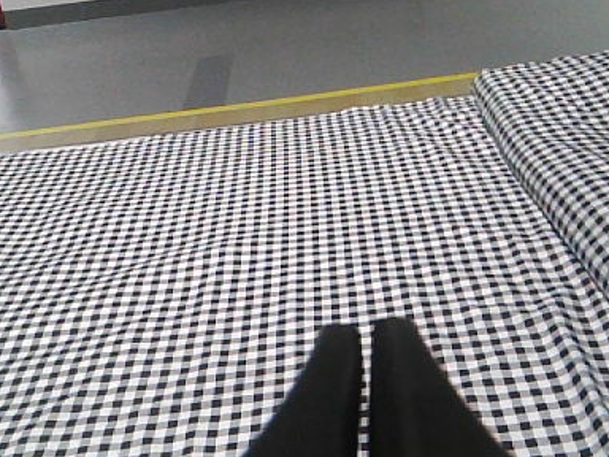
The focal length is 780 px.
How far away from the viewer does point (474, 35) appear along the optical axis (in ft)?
11.16

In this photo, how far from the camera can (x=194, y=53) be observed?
12.430 feet

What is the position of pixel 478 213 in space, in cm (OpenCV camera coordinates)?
(23.5, -2.0, 105.0)

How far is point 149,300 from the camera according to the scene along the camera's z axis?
3.247 ft

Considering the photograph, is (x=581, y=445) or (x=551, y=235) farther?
(x=551, y=235)

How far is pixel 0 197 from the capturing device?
133.8cm

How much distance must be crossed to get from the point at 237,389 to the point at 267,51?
2998 millimetres

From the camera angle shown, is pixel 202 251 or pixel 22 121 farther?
pixel 22 121

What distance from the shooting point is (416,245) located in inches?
39.59

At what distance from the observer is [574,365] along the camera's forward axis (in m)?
0.75

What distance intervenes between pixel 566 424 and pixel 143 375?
0.43 meters

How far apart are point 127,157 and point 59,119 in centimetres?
197.6

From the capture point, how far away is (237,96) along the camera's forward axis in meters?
3.16

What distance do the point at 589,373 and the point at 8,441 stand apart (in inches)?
22.14

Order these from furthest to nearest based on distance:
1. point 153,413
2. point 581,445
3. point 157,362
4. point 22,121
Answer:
point 22,121, point 157,362, point 153,413, point 581,445

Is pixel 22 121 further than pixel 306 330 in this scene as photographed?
Yes

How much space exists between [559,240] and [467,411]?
913mm

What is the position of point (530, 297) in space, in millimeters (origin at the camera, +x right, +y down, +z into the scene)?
(252, 78, 868)

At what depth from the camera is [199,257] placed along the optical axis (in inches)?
41.87

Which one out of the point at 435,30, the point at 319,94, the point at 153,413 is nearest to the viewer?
the point at 153,413

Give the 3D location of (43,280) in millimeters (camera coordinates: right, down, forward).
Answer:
(-342, 67, 1077)

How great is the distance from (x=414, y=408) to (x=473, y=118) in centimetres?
129.3

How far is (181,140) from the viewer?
1.46m
